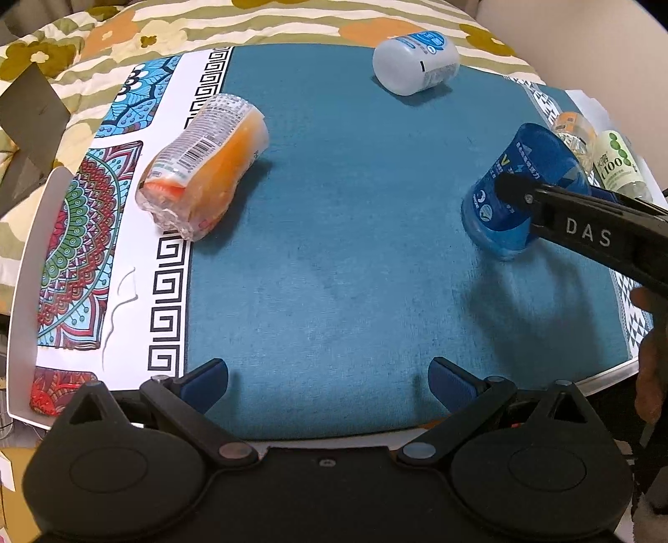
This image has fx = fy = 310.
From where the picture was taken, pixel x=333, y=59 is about 0.271 m away.
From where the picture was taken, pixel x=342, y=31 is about 0.571 m away.
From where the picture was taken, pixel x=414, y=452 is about 0.060 m away.
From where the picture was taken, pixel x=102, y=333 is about 0.166 m away.
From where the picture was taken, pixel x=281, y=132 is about 0.228 m away.
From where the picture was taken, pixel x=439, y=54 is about 0.212 m away.
